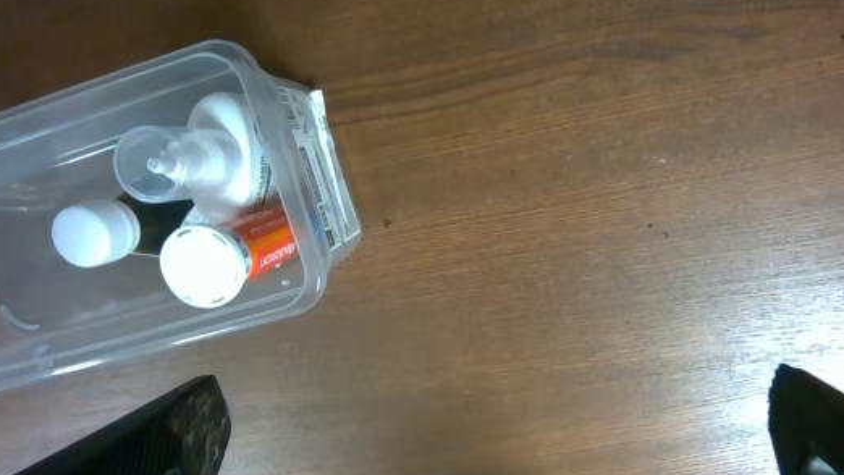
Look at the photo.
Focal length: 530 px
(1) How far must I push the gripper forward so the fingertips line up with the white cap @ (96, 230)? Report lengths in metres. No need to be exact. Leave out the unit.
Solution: 0.14
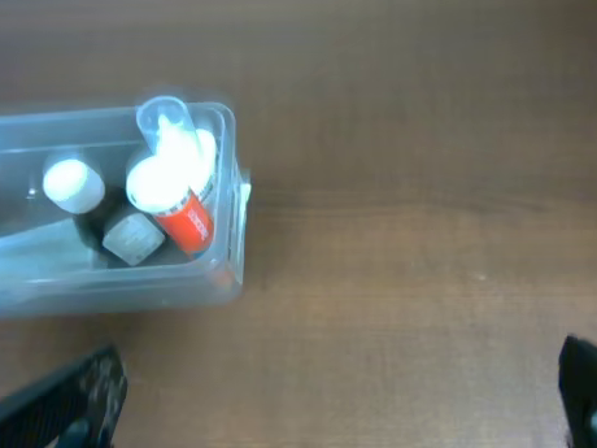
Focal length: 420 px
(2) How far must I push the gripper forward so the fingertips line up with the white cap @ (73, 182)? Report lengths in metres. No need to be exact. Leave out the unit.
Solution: 0.17
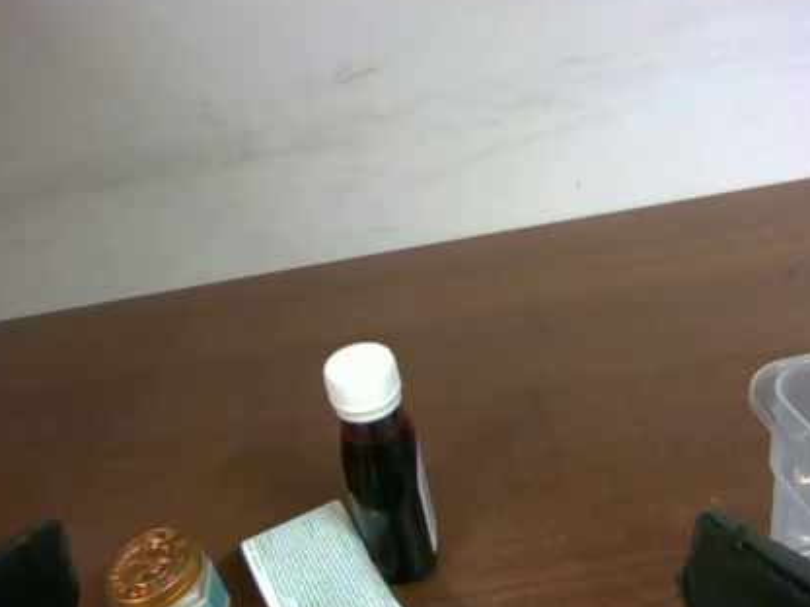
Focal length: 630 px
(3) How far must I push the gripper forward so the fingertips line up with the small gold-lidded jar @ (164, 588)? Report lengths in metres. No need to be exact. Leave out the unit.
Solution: 0.11
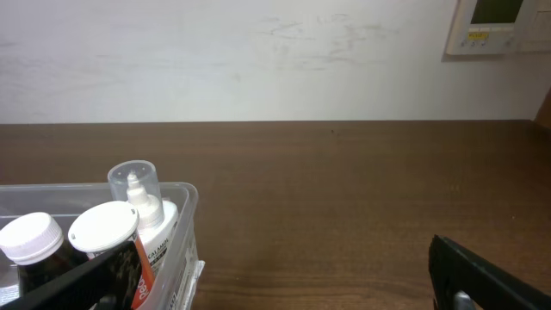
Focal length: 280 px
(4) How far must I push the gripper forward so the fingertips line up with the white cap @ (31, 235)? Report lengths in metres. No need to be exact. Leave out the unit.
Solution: 0.07
